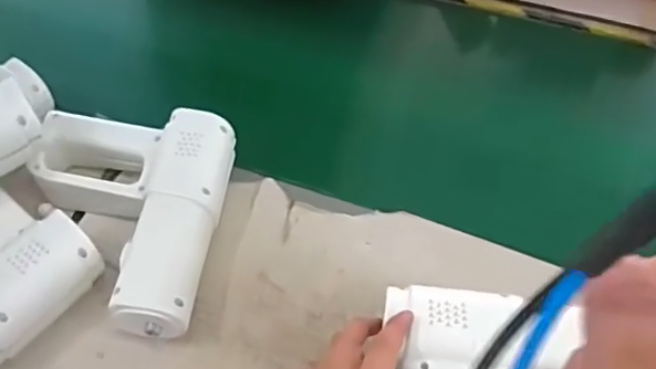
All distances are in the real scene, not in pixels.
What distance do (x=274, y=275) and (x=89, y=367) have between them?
16.9cm

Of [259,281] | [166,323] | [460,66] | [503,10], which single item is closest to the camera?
[166,323]

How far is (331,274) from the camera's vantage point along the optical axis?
1.828 ft

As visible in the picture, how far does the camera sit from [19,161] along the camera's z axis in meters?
0.537

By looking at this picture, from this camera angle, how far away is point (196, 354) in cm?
49.6

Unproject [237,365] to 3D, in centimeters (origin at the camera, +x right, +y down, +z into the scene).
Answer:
(-7.3, 14.4, 49.6)

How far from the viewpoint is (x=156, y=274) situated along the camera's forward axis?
0.495 metres

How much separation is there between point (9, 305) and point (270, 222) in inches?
9.15

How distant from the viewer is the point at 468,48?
3.336 feet

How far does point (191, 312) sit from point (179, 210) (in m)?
0.086

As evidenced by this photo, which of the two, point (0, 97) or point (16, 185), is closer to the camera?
point (0, 97)

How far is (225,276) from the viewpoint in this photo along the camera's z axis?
1.767 feet

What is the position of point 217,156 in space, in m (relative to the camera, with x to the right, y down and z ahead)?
(-0.101, -0.025, 0.567)

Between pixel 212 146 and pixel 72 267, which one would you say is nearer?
pixel 72 267

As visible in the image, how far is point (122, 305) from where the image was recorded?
47.6cm

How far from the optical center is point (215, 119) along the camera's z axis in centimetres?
58.7

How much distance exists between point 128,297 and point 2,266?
0.100m

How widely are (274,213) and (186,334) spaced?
14.3cm

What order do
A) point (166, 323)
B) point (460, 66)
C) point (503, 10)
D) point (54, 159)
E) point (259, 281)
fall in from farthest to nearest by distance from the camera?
1. point (460, 66)
2. point (503, 10)
3. point (54, 159)
4. point (259, 281)
5. point (166, 323)

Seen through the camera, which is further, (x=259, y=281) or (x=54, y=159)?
(x=54, y=159)

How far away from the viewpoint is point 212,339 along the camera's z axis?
1.659ft

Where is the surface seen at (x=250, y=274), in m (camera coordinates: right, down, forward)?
(-0.068, 0.079, 0.544)

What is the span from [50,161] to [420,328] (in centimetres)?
38.9
